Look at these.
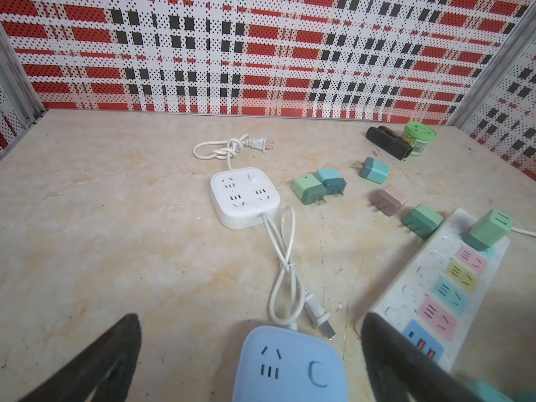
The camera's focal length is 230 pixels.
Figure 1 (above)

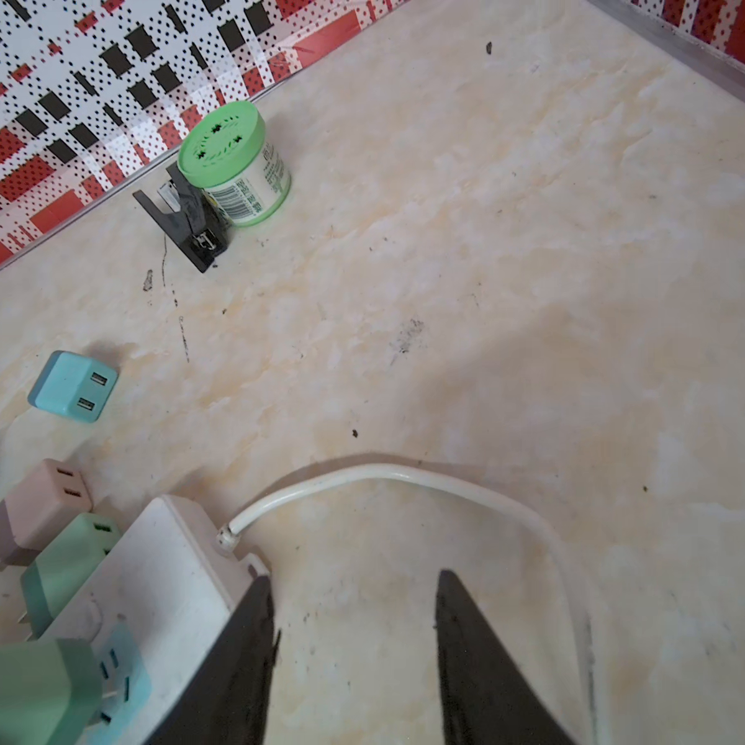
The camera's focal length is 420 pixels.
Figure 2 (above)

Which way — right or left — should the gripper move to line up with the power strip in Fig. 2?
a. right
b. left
b
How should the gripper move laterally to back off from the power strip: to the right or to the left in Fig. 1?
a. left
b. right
a
